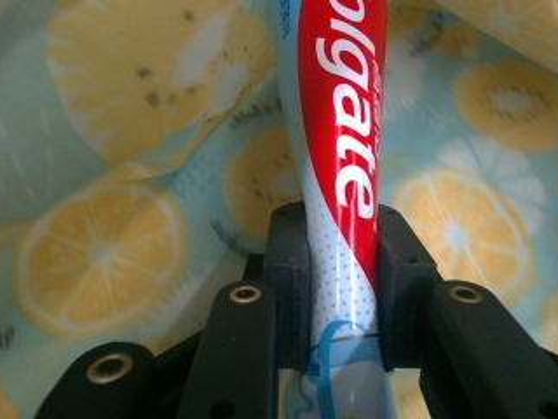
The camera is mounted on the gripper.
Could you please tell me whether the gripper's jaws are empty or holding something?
The jaws are closed around an item, holding it between them.
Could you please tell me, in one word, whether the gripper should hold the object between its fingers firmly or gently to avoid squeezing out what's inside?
Gently
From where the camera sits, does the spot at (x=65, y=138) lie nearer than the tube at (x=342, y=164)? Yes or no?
No.
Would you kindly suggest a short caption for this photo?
Robot gripper holding Colgate toothpaste
